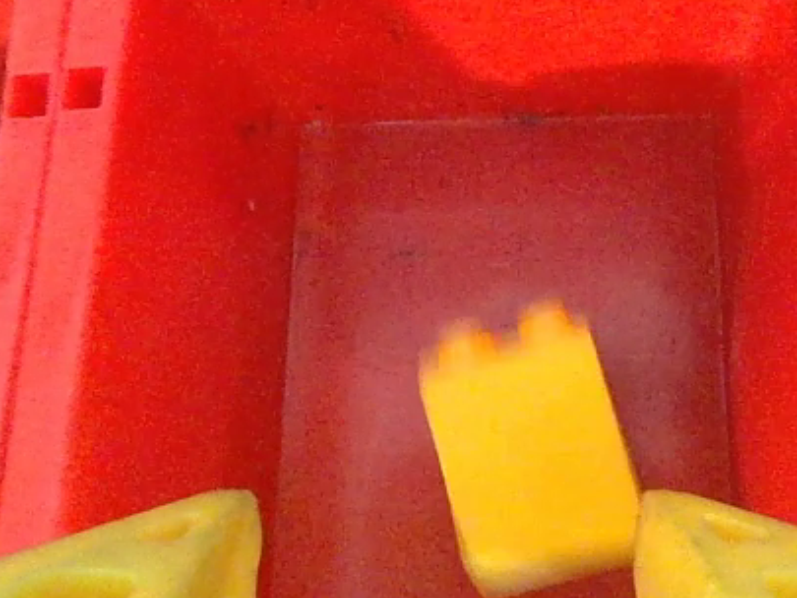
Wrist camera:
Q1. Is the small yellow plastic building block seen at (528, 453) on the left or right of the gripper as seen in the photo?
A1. right

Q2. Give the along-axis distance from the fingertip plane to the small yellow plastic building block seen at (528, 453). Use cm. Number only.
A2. 2.7

